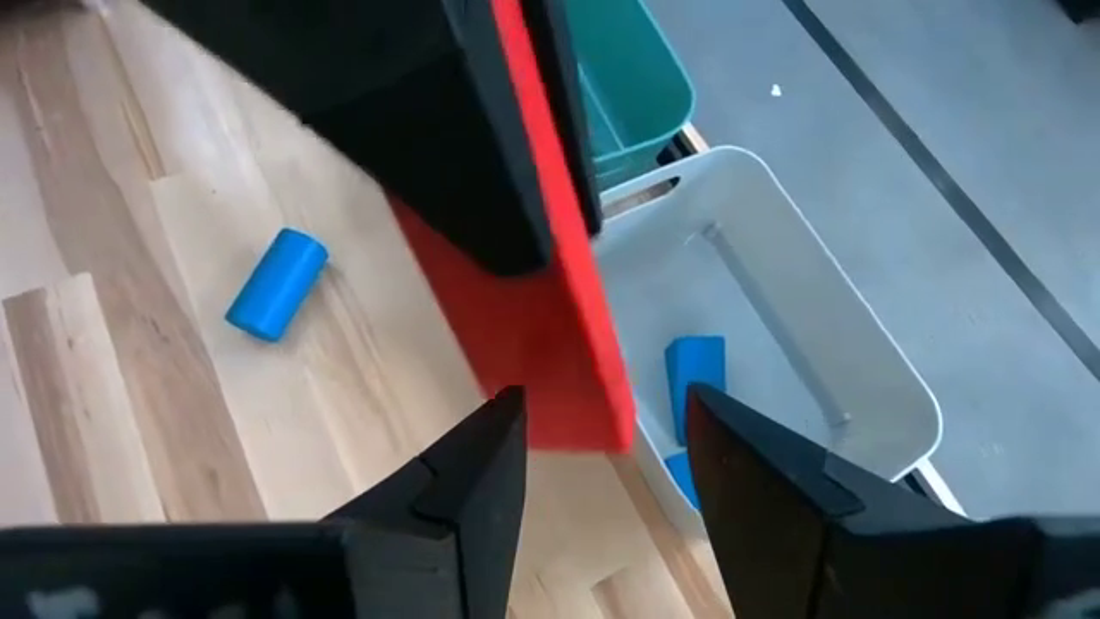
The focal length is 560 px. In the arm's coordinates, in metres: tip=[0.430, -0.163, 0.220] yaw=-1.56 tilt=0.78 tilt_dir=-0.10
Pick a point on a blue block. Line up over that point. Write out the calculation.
Blue block: at (272, 294)
Where the gripper would land: (598, 424)
Gap right in the image ≈ -0.152 m
Gap up in the image ≈ 0.105 m
Image right, in the arm's axes = (cos(yaw), sin(yaw)) = (cos(-1.56), sin(-1.56)) = (0.011, -1.000)
Image up, in the arm's axes = (-sin(yaw), cos(yaw)) = (1.000, 0.011)
Move = gap right * image right + gap up * image up = -0.152 * (0.011, -1.000) + 0.105 * (1.000, 0.011) = (0.103, 0.153) m
Target = tip + move = (0.430, -0.163) + (0.103, 0.153) = (0.533, -0.010) m
Distance to move = sqrt(0.103^2 + 0.153^2) = 0.184 m
Lined up before the move (within 0.02 m)? 0.184 >= 0.02, so no
